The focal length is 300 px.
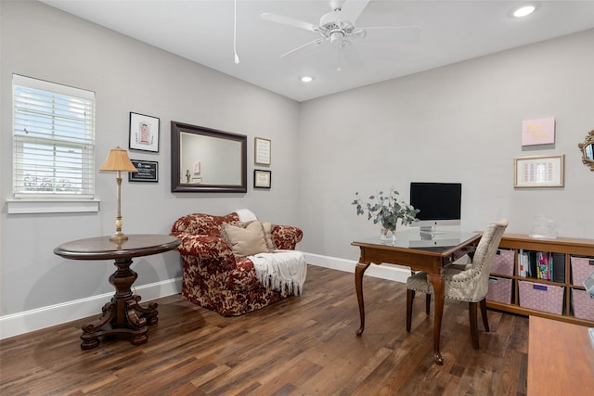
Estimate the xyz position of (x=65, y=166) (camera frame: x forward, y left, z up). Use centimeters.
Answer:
(265, 206, 28)

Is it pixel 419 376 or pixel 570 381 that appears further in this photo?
pixel 419 376

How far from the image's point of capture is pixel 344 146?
4598mm

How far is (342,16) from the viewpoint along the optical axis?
7.16 feet

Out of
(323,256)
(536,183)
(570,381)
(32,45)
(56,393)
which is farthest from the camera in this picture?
(323,256)

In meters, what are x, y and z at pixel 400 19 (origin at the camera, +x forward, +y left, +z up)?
(2.65, -0.92, 1.59)

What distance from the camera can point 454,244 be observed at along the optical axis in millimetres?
2344

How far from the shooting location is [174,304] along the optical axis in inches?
123

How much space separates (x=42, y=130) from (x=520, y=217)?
465cm

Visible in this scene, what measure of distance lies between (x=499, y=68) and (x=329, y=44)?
6.28ft

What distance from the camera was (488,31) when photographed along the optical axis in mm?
2885

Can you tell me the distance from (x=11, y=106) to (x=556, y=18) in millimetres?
4668

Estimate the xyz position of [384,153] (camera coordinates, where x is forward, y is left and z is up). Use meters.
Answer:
(4.18, -1.23, 0.62)

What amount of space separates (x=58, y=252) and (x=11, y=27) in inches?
73.0

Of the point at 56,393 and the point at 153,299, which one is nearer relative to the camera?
the point at 56,393

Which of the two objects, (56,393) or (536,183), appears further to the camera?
(536,183)

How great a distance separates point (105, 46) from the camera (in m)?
2.89

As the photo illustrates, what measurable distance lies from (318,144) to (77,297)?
145 inches

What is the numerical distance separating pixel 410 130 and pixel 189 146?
283 centimetres

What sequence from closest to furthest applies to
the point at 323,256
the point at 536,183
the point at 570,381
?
the point at 570,381, the point at 536,183, the point at 323,256

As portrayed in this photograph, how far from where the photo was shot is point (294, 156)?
5109 millimetres

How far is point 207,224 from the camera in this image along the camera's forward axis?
3426 mm

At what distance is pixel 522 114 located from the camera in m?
3.18
